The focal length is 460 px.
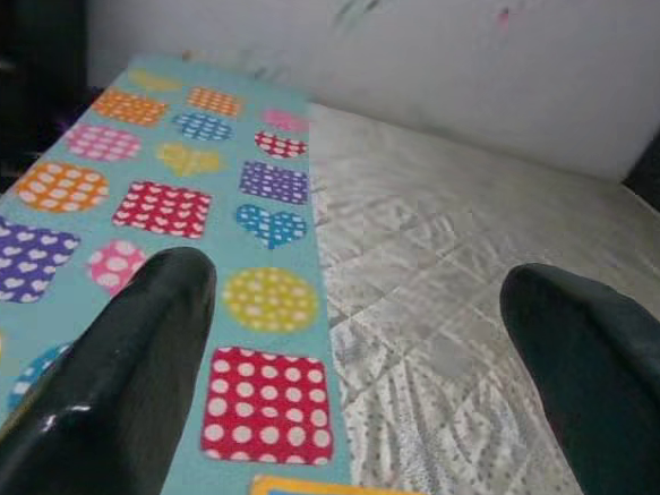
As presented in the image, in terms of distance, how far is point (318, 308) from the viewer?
65.1 cm

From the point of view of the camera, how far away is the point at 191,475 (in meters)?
0.417

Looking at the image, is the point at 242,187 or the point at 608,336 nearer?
the point at 608,336

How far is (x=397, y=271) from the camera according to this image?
2.587 ft

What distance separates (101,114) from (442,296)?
2.409 feet

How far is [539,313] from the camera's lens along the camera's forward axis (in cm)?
8.9

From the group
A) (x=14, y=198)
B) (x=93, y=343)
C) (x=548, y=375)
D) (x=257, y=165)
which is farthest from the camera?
(x=257, y=165)

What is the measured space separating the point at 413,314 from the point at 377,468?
0.273 m

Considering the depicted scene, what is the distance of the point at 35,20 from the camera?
96.8 centimetres

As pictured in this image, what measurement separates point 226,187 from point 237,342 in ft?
1.202

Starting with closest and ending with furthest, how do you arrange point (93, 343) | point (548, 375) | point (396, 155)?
point (93, 343) < point (548, 375) < point (396, 155)

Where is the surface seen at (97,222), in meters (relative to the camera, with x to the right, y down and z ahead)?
(-0.333, -0.036, 0.659)

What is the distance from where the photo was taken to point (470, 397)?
0.600 metres

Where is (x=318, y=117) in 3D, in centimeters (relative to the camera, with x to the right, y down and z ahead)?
(-3.2, -36.4, 128.7)

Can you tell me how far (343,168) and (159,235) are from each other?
0.509 m

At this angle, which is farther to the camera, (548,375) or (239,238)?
(239,238)

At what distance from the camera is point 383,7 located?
1.290m

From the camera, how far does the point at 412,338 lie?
661mm

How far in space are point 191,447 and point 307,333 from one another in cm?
21.1

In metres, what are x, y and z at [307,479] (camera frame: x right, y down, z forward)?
(-0.022, 0.225, 0.444)

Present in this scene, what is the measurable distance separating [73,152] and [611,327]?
87.3 centimetres

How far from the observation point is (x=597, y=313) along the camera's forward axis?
2.87 inches

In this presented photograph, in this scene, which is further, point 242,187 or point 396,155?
point 396,155
